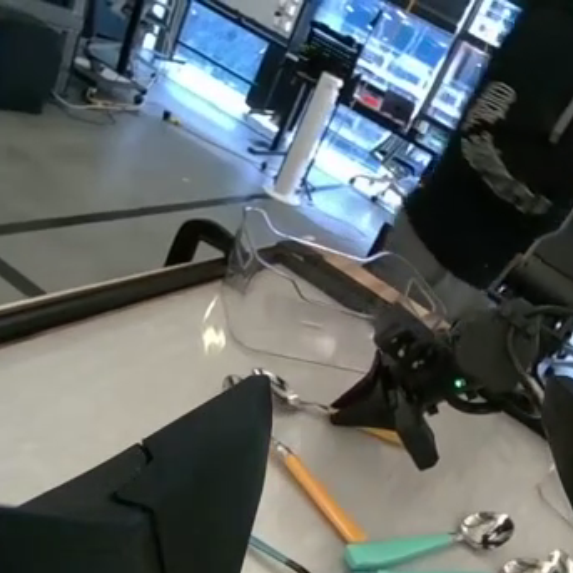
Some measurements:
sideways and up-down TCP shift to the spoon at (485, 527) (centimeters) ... right by 10, then down by 31
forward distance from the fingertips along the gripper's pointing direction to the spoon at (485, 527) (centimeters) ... 30
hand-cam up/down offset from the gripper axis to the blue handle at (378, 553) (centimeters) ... down by 26
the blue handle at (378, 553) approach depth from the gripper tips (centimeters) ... 23
